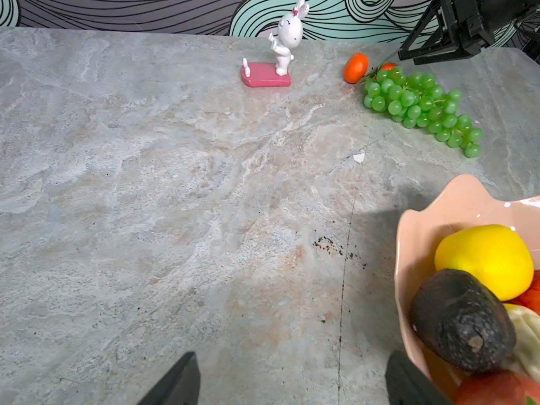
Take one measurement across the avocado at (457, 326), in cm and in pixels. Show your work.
True span ≈ 5.3 cm
Edge pixels: (435, 353), (490, 290)
Apparent span = √((490 - 435)² + (353 - 290)²) = 84 px
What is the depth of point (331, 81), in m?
0.446
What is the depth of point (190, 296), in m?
0.226
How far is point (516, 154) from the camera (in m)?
0.404
